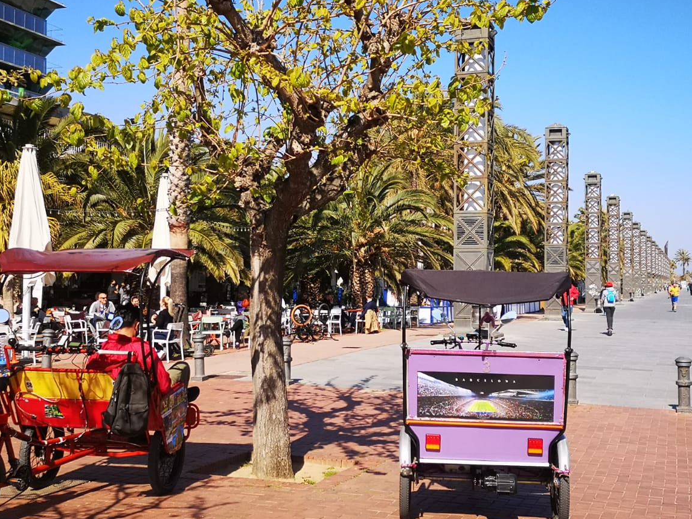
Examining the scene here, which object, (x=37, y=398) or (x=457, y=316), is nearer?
(x=37, y=398)

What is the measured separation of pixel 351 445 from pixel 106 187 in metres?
17.7

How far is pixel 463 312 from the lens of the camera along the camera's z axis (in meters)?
22.0

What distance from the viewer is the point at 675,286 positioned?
160 feet

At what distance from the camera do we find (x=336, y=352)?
2054cm

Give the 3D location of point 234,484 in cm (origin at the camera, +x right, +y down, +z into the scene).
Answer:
(-108, 219, 799)

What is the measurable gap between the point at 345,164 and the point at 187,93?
1678 mm

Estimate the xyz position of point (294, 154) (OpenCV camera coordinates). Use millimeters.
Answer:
(-500, -1027, 7891)

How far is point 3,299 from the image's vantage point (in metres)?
21.5

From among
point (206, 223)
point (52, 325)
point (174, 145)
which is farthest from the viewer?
point (206, 223)

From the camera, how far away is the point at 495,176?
38.7 meters

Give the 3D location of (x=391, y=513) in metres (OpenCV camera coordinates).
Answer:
(0.39, 2.18, 6.98)

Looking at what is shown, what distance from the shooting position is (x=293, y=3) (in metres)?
7.84

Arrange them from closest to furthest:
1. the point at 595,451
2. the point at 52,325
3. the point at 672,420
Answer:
the point at 595,451, the point at 672,420, the point at 52,325

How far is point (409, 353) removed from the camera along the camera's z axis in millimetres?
6643

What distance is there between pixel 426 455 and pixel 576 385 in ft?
27.4

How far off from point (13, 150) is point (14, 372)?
724 inches

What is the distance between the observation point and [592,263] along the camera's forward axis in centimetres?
5210

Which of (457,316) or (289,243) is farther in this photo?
(289,243)

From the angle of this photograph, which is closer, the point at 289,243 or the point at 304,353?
the point at 304,353

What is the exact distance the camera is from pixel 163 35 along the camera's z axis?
7004 millimetres

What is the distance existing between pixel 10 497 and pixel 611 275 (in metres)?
64.2

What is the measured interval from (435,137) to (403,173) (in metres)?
23.8
